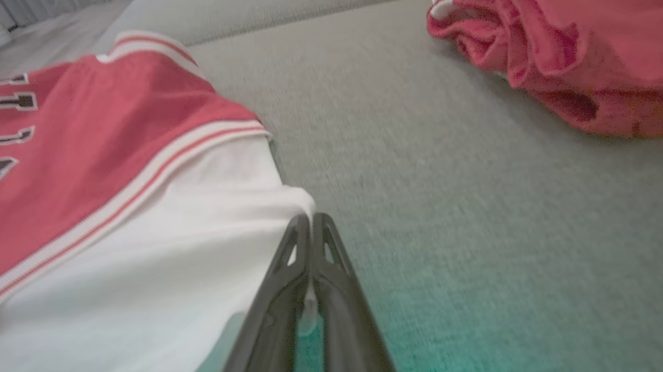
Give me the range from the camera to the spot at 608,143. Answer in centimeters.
Maybe 15.0 cm.
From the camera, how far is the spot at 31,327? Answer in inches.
Roughly 3.9 in.
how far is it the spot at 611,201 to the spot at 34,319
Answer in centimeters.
roughly 22.1 cm
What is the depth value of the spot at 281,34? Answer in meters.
Roughly 0.296 m.
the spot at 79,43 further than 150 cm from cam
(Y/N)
Y.
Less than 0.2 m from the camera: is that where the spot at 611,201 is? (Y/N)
Y.
